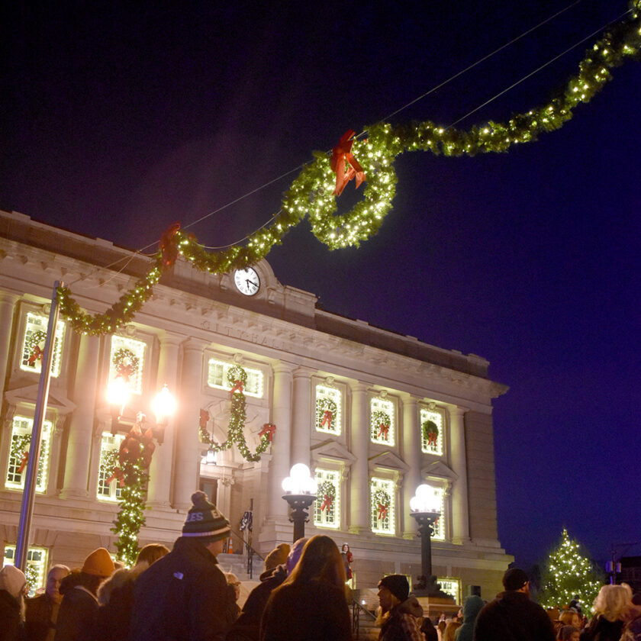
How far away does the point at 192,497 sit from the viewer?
20.1 feet

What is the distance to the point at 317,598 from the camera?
4742 millimetres

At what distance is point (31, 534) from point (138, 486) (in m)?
5.78

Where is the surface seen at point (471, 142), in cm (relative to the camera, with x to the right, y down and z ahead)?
(222, -262, 1195)

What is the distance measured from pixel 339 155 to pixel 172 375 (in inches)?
799

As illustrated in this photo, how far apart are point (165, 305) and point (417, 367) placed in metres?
13.5

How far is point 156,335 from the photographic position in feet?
105

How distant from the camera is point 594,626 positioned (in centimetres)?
796

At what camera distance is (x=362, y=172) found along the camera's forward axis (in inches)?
497

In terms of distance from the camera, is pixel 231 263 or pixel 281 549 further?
pixel 231 263

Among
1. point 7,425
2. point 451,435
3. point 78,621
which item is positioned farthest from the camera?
point 451,435

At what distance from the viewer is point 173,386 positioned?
31.2 meters

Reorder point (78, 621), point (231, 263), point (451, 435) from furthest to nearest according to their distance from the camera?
1. point (451, 435)
2. point (231, 263)
3. point (78, 621)

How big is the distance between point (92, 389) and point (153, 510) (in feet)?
16.0

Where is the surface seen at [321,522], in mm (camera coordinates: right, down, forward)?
(49, 8639, 34812)

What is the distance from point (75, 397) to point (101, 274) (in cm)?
453

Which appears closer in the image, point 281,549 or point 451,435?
point 281,549

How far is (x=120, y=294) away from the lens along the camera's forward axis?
30.6m

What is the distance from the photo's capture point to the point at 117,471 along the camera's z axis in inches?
1118

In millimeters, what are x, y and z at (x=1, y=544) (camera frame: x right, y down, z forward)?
(-10037, 7039, 25562)

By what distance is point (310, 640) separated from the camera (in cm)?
464

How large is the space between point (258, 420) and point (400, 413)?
330 inches
